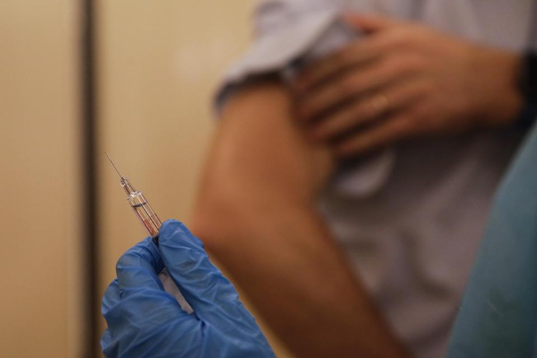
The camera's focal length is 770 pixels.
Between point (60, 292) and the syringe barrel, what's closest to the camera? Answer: The syringe barrel
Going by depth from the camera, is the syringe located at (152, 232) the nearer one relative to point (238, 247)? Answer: Yes
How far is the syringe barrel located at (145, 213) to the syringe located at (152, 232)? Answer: About 11 millimetres
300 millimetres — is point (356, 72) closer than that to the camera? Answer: No
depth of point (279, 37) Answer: About 568 millimetres
